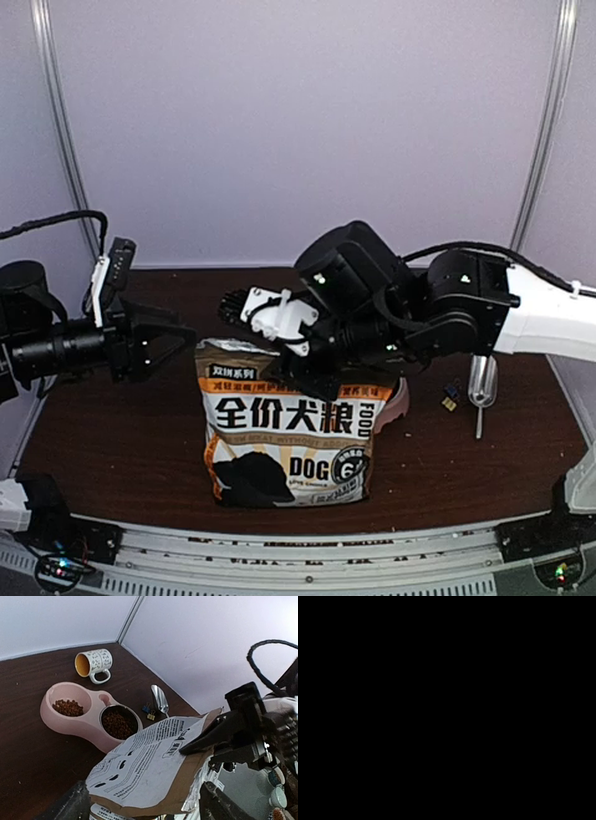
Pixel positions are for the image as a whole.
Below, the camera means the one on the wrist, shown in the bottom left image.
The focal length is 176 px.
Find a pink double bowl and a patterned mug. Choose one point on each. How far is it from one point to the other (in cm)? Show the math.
Pink double bowl: pixel (83, 727), depth ≈ 42.5 cm
Patterned mug: pixel (94, 663), depth ≈ 57.6 cm
Gap in the image plane ≈ 19.5 cm
Depth gap = 57.6 - 42.5 = 15.1 cm
Straight-line distance = sqrt(gap in the image plane^2 + depth gap^2) = sqrt(19.5^2 + 15.1^2) = 24.7 cm
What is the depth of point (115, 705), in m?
0.51
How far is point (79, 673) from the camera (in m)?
0.61
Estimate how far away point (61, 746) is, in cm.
39.5
